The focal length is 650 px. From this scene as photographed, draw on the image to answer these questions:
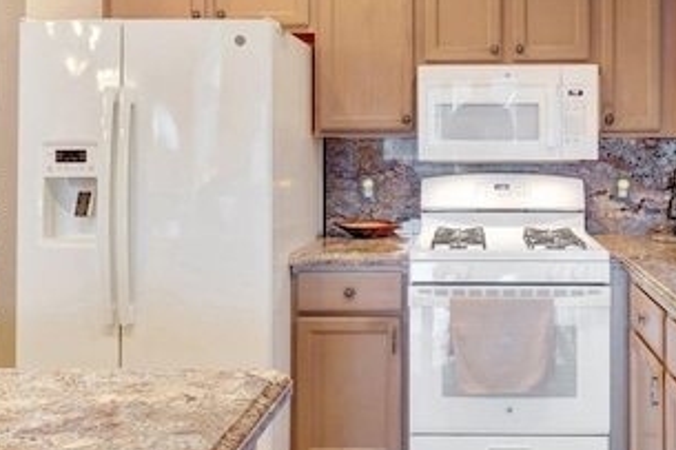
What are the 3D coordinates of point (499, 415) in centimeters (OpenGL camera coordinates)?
(61, -69, -243)

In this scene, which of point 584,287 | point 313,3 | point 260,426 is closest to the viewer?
point 260,426

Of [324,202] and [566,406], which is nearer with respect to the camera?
[566,406]

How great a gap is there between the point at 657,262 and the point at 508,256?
526mm

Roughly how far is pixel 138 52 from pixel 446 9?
1.22 metres

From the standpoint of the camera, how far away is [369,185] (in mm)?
3114

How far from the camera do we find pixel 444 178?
118 inches

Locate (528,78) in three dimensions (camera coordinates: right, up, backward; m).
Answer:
(0.78, 0.60, -2.54)

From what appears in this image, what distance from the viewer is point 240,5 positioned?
9.48 ft

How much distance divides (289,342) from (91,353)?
2.15 ft

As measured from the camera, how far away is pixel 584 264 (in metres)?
2.30

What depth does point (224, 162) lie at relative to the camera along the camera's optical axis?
2.35m

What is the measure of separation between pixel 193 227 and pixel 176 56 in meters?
0.58

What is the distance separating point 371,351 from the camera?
8.54 feet

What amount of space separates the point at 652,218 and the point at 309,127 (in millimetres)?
1625

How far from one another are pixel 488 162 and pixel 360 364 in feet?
3.45

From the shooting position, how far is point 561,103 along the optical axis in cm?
252

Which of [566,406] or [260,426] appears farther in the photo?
[566,406]

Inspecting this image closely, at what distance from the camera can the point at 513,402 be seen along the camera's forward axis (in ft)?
7.92

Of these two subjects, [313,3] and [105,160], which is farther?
[313,3]

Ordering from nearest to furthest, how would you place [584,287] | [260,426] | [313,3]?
[260,426], [584,287], [313,3]

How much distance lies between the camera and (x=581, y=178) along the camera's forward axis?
2.89 metres

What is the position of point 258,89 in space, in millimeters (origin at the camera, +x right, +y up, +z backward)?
(-261, 472, -2301)
